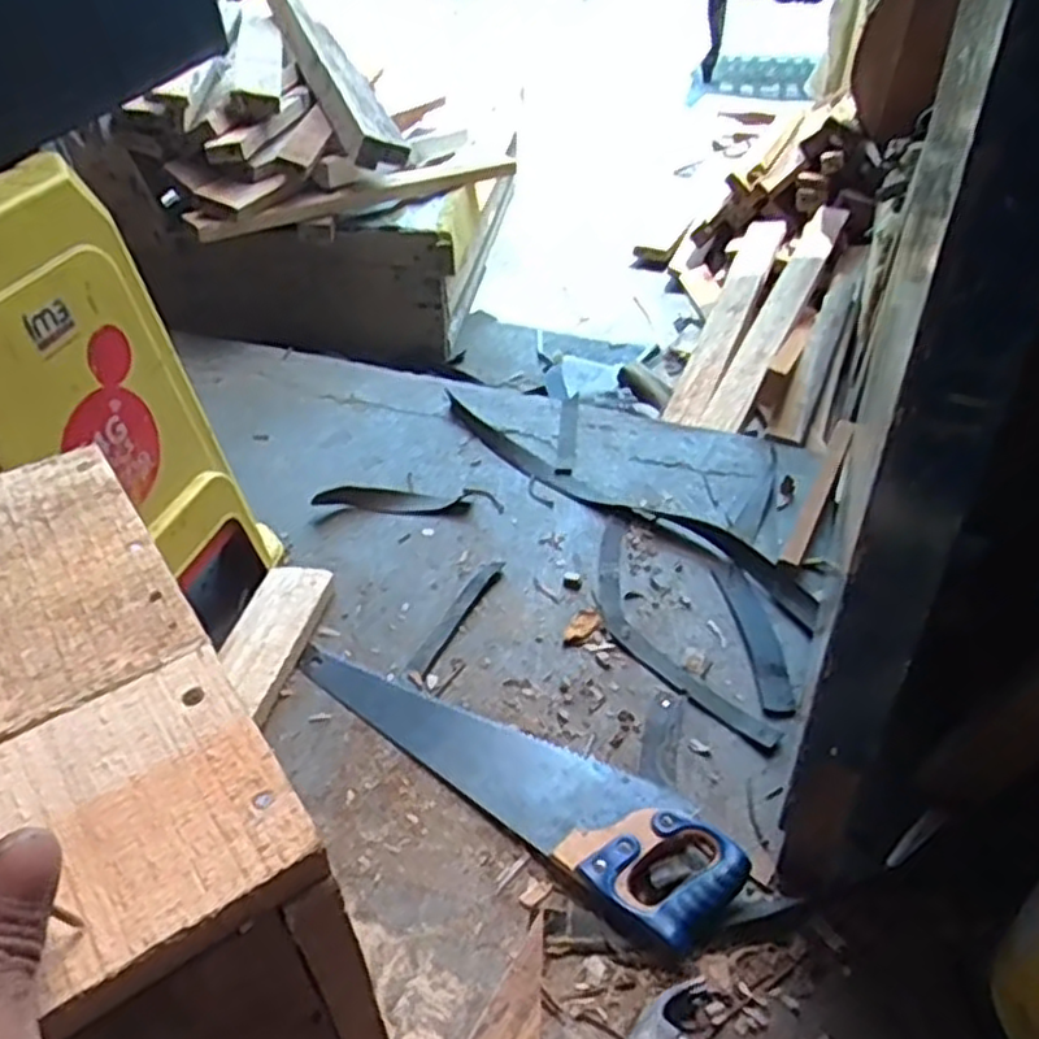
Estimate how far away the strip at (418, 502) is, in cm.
113.5
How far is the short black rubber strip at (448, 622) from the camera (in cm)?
97.8
